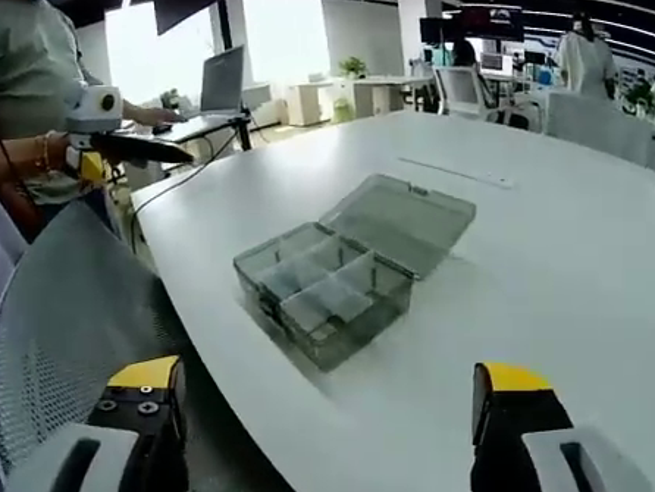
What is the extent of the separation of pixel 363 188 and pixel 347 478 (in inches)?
13.74

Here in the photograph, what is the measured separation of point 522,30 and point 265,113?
400.3cm

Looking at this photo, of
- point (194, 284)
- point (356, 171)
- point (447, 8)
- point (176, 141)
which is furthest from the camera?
point (447, 8)

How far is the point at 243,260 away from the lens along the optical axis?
340mm

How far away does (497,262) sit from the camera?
35.0cm

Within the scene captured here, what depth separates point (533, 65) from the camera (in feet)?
13.82

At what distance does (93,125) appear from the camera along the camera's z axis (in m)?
0.29

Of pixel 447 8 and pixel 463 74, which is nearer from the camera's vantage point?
pixel 463 74

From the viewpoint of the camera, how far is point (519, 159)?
0.67 metres

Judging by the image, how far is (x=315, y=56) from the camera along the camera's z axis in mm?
4624

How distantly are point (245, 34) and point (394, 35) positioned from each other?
3146 millimetres

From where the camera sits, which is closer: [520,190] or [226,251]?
[226,251]

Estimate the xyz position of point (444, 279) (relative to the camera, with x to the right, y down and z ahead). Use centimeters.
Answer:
(13.4, 4.0, 33.7)

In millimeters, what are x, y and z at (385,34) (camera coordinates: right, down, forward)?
(1211, -4219, 5085)

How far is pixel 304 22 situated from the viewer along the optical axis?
4273 mm

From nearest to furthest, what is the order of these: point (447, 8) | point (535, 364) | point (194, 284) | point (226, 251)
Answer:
point (535, 364)
point (194, 284)
point (226, 251)
point (447, 8)

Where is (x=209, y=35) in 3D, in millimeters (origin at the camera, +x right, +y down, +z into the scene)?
(-1685, -2991, 3444)

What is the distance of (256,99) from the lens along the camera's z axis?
7.429ft

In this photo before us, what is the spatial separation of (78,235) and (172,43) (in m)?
4.41

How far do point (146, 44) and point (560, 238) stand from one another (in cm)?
468.2

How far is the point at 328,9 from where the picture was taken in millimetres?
4348

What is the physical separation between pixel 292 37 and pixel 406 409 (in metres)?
5.48
